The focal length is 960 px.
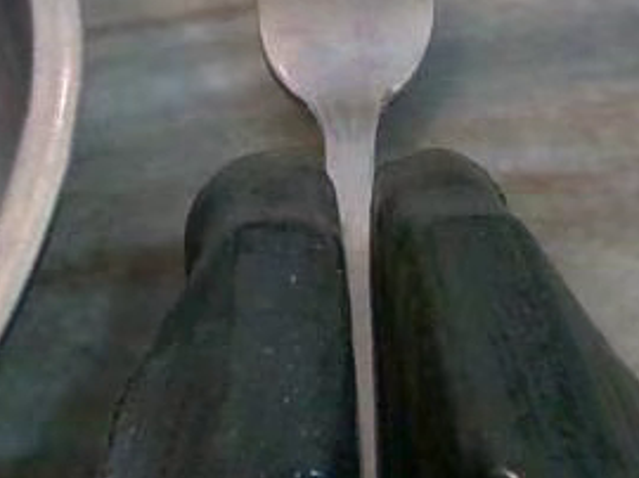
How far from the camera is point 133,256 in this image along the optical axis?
11.1 cm

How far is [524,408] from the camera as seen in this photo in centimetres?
6.3

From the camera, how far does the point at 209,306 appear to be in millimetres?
70

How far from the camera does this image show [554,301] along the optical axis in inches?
2.90

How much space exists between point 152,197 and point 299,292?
5.0 centimetres

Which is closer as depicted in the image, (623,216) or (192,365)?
(192,365)

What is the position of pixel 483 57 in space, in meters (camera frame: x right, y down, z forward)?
(0.021, -0.023, 0.123)

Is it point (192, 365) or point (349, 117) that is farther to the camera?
point (349, 117)

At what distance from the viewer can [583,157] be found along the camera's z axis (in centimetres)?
11.2

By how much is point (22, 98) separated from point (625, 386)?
71mm

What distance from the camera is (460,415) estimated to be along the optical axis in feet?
0.209

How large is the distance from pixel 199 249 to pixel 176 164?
37 millimetres

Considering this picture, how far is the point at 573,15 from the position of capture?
0.125 m

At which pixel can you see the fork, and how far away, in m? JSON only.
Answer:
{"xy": [346, 27], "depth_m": 0.128}

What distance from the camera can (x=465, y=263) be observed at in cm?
7.4

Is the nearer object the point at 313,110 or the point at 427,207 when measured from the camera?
the point at 427,207

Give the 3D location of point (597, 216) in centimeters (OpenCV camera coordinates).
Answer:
(3.0, -0.3, 10.7)

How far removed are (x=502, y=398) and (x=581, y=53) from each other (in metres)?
0.070
